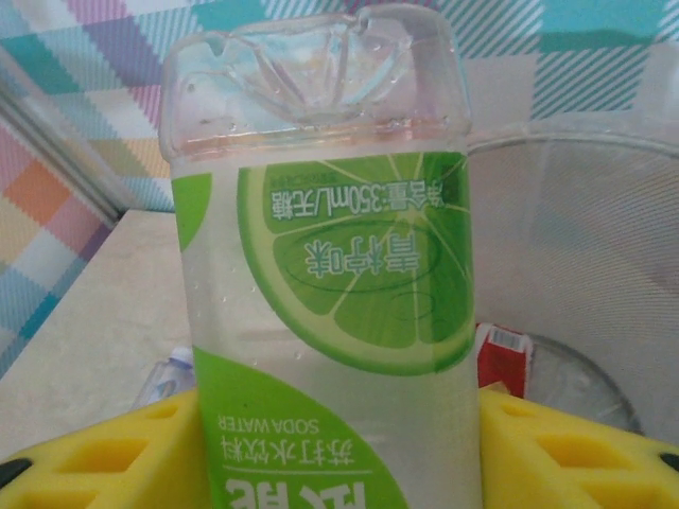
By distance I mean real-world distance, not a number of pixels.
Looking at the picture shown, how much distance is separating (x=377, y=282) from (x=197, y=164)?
36 millimetres

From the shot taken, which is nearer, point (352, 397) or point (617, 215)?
point (352, 397)

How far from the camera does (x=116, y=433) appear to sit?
0.233ft

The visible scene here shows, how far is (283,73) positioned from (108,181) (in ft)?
2.84

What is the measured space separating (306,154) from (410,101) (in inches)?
0.75

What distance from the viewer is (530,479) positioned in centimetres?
6.3

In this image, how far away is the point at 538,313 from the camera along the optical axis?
426mm

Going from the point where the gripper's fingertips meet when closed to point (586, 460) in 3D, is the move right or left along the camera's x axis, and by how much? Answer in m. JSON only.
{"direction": "right", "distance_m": 0.042}

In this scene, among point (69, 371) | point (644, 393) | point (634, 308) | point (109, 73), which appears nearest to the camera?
point (634, 308)

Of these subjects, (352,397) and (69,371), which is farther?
(69,371)

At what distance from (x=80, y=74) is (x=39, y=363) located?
0.45 m

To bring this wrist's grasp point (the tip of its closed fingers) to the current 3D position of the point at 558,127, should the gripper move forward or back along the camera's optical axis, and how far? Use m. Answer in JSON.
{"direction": "forward", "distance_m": 0.185}

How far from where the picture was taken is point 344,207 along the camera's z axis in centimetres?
6.6

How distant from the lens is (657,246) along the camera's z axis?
0.922ft

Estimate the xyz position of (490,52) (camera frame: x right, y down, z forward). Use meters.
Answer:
(0.148, -0.194, 0.393)

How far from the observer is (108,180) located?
0.81 m

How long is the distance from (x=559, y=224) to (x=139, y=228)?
730mm

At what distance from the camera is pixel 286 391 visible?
69mm

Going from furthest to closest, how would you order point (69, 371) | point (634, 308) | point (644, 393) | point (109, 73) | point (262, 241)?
point (69, 371)
point (109, 73)
point (644, 393)
point (634, 308)
point (262, 241)

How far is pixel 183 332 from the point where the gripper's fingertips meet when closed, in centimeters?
58.1

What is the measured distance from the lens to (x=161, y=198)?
0.80 metres

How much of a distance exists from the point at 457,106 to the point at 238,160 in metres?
0.04

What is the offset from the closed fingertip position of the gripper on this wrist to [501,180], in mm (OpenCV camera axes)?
(122, -91, 215)

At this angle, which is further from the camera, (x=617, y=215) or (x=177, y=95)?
(x=617, y=215)

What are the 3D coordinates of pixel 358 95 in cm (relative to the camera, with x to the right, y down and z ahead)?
(0.4, -2.6, 6.7)

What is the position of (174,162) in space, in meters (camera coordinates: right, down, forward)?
(-0.029, -0.017, 0.075)

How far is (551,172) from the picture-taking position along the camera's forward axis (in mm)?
296
